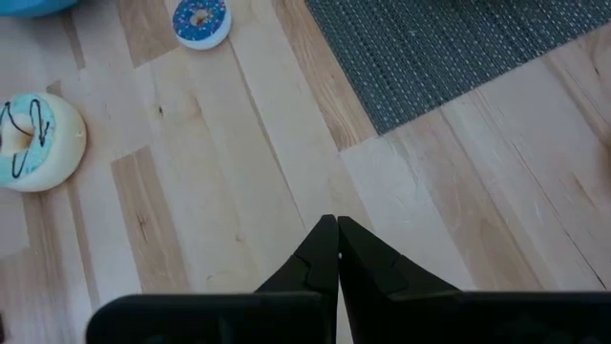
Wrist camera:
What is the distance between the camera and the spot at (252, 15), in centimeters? The spot at (252, 15) sits about 26 cm away.
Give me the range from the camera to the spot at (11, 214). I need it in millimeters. The spot at (11, 214) sits about 266 mm away.
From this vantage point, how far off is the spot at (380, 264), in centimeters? I'd estimate 7 cm.
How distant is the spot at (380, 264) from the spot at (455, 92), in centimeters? Close to 19 cm.
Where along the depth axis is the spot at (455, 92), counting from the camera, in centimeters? Roughly 22 cm from the viewpoint.
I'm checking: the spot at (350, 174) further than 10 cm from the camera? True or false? True.
